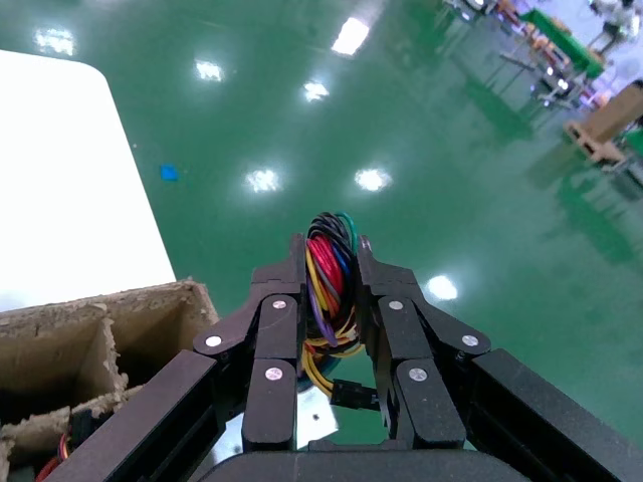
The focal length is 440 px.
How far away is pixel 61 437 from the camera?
319 millimetres

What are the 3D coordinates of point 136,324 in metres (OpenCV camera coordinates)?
(-0.190, 0.086, 0.438)

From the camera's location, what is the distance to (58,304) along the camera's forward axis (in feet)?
1.163

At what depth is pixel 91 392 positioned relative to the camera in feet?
1.332

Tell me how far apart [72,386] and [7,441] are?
6.57 inches

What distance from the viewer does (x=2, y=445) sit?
0.297 m

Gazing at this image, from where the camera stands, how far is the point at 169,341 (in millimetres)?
477

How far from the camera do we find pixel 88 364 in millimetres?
415

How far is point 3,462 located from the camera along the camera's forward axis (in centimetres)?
29.3

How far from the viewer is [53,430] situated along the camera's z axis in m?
0.318

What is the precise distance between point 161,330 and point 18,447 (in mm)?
174

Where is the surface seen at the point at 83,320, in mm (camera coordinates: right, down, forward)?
(-216, 73, 385)

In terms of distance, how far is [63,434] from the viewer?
1.048 ft

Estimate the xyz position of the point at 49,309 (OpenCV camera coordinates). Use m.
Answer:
(-0.226, 0.057, 0.350)
